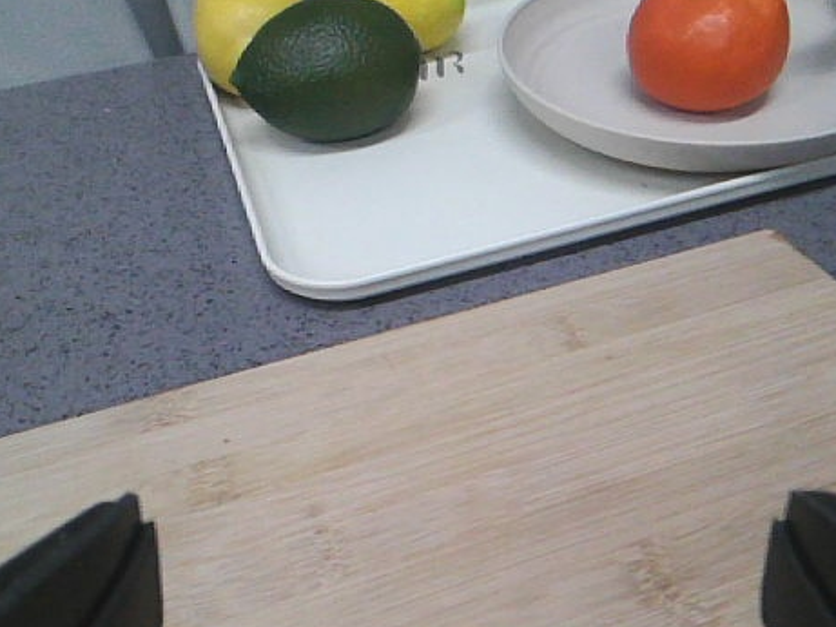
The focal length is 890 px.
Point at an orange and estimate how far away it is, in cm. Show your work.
Location: (709, 24)
Edge pixels: (628, 37), (787, 37)
Span in pixels = 787 - 628 = 159 px
True span ≈ 6.9 cm
Distance = focal length * true span / span in pixels = 890 * 6.9 / 159 = 38.6 cm
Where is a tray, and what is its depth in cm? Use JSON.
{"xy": [468, 187], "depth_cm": 39.8}
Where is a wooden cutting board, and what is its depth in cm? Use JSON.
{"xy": [465, 540], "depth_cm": 23.9}
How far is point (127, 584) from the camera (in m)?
0.107
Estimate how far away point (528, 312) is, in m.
0.311
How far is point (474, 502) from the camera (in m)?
0.249
